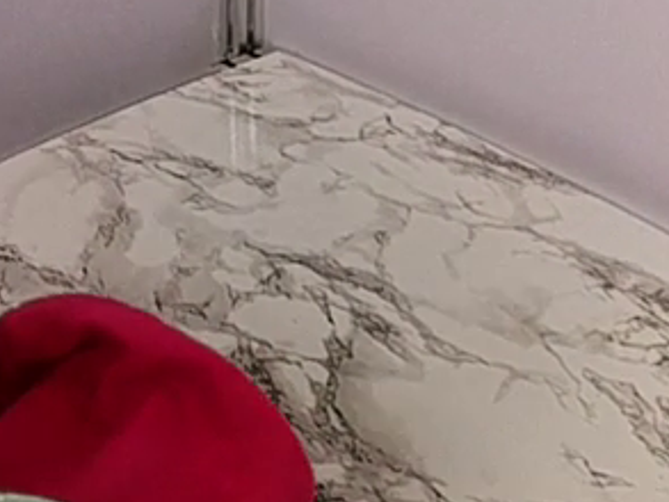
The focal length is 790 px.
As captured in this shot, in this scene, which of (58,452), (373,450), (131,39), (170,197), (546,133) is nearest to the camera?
(58,452)

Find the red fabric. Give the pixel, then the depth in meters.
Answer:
(129, 420), 0.128 meters

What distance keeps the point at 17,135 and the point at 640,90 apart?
48.2 cm

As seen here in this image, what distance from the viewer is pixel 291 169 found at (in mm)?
526

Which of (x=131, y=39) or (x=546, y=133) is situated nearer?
(x=546, y=133)

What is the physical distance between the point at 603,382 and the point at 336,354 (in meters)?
0.137

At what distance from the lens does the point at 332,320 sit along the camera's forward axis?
1.339 ft

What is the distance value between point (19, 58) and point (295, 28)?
0.254 metres

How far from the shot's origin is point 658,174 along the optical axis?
0.518 m

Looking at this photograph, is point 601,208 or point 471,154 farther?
point 471,154

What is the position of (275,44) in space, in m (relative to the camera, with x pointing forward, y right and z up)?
(0.744, -0.058, 0.200)

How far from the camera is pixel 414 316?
1.362ft

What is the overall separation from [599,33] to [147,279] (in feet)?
1.112

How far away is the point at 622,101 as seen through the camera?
518 mm

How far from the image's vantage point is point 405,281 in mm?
437

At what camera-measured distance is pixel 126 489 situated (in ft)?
0.397

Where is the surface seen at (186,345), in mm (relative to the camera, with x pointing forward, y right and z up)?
(139, -27, -17)

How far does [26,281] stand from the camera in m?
0.425
